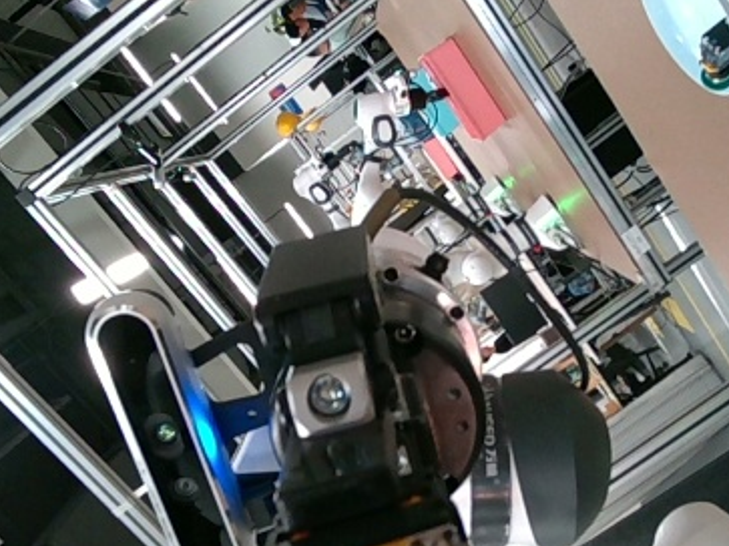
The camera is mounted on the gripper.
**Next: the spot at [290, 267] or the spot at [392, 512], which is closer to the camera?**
the spot at [392, 512]

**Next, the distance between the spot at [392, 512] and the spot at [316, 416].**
3.8 centimeters

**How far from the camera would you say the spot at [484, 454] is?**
39.7 centimeters

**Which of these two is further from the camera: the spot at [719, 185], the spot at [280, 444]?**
the spot at [719, 185]

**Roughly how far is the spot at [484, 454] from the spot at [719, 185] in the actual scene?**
91.1 centimeters

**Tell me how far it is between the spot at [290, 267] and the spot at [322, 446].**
7.0 centimeters

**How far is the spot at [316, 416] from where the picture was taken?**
23.0 centimeters

